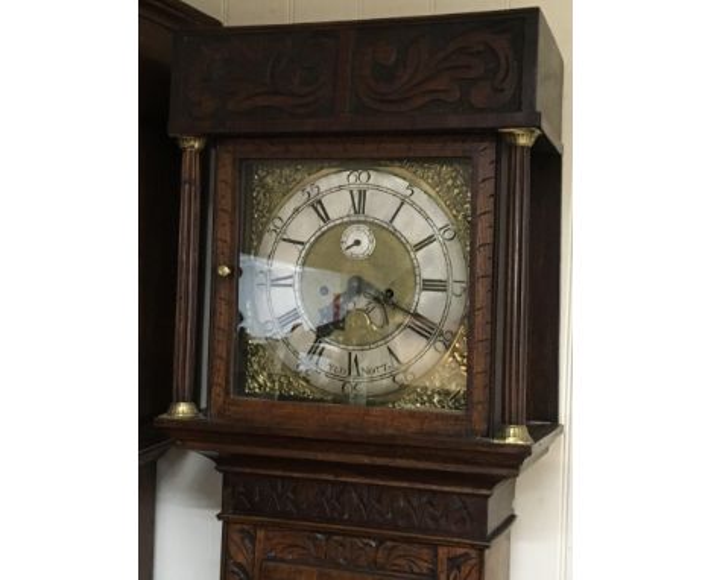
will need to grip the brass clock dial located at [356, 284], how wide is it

Roughly 0.29 meters.

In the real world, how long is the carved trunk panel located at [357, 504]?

It's 0.33 meters long.

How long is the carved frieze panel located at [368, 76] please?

0.47 meters end to end.

